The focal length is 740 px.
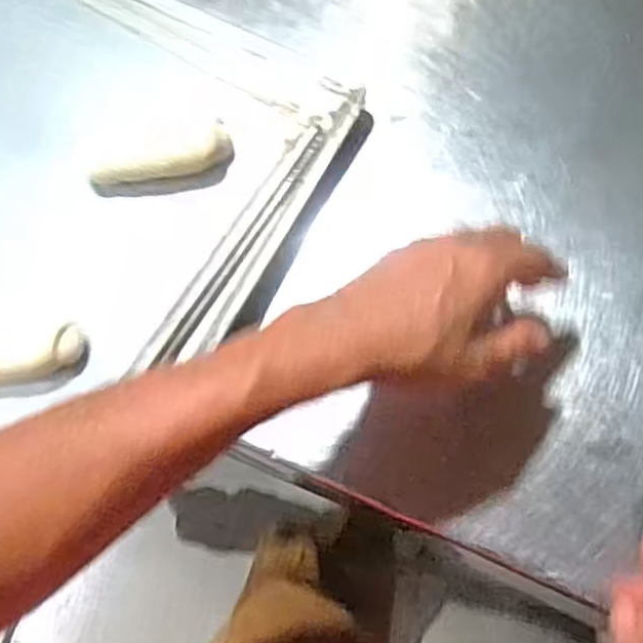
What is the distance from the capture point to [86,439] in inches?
12.64

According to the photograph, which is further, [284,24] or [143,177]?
[284,24]

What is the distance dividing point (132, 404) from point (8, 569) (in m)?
0.080

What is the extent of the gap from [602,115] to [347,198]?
0.625ft

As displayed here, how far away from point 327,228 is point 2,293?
26.6cm

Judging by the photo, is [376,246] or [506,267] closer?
[506,267]

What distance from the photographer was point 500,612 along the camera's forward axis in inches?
45.81

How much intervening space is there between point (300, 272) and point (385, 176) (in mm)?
90

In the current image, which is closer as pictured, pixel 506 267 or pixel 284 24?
pixel 506 267

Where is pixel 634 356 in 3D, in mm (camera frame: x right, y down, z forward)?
(201, 22, 471)

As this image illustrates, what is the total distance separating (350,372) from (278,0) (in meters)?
0.352

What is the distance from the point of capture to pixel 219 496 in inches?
49.50

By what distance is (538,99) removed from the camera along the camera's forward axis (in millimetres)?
520

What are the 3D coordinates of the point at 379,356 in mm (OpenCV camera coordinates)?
(28, 16, 354)

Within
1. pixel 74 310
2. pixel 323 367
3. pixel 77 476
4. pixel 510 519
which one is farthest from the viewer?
pixel 74 310

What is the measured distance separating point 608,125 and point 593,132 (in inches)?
0.49

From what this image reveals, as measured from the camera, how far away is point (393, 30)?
1.803ft

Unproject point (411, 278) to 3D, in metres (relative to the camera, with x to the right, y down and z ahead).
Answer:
(0.045, -0.022, 0.368)

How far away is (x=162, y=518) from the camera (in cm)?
126.2

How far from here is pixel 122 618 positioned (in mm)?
1245

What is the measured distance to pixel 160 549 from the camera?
1.255 meters

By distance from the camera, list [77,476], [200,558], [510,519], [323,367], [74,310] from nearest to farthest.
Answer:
[77,476], [323,367], [510,519], [74,310], [200,558]

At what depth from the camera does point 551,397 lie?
47.0 cm
